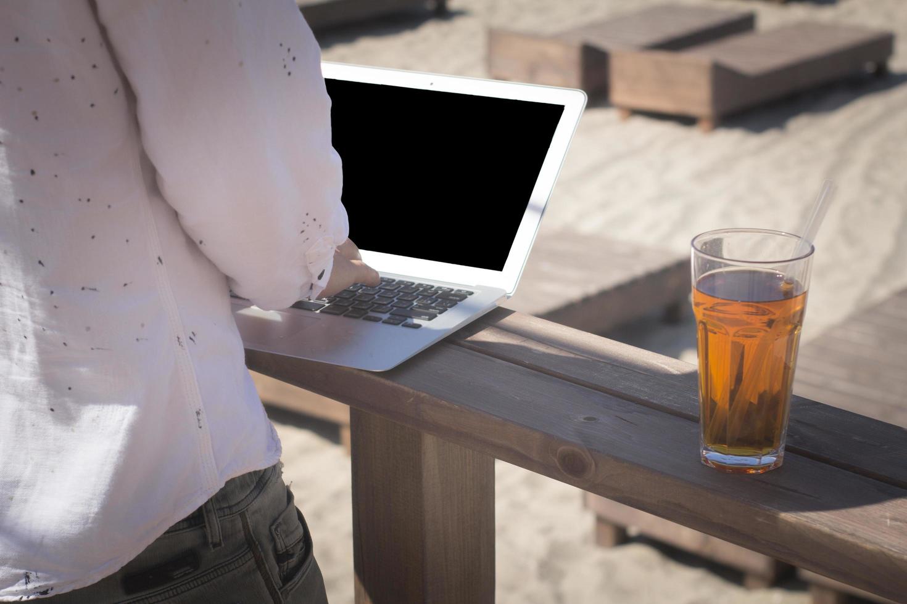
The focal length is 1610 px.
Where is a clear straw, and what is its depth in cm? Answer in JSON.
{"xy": [814, 218], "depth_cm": 111.3}
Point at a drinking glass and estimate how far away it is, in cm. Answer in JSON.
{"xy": [746, 342], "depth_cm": 108.7}
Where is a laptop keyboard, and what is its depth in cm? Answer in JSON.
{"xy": [389, 302], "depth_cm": 138.5}
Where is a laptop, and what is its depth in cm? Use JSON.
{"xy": [424, 209], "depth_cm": 150.5}
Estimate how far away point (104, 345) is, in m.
1.086
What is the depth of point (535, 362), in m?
1.271
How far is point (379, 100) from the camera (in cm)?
154.0
